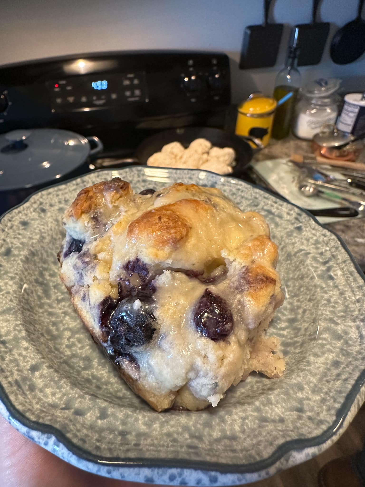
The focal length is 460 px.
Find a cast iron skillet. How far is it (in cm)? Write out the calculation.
Position in the image: (193, 135)
Edge pixels: (118, 161), (261, 146)
Apparent span = √((261 − 118)² + (161 − 146)²) = 144 px
Real span ≈ 30.4 cm
Distance from the camera = focal length × real span ÷ apparent span = 460 × 30.4 ÷ 144 = 97.1 cm
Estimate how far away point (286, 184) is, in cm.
93.8
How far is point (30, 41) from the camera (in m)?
0.895
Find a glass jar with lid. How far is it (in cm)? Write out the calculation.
Position in the image: (316, 107)
Edge pixels: (299, 137), (332, 79)
Apparent span = √((332 − 299)² + (137 − 79)²) = 67 px
Real span ≈ 15.4 cm
Distance from the camera = focal length × real span ÷ apparent span = 460 × 15.4 ÷ 67 = 105.7 cm
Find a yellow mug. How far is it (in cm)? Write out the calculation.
Position in the image: (256, 117)
Edge pixels: (251, 145), (260, 93)
Apparent span = √((260 − 251)² + (145 − 93)²) = 53 px
Real span ≈ 11.6 cm
Distance from the camera = focal length × real span ÷ apparent span = 460 × 11.6 ÷ 53 = 100.7 cm
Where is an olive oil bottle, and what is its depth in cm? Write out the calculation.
Position in the image: (284, 88)
Edge pixels: (279, 139), (293, 46)
Apparent span = √((293 − 279)² + (139 − 46)²) = 94 px
Real span ≈ 21.5 cm
Distance from the camera = focal length × real span ÷ apparent span = 460 × 21.5 ÷ 94 = 105.2 cm
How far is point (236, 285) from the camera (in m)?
0.580
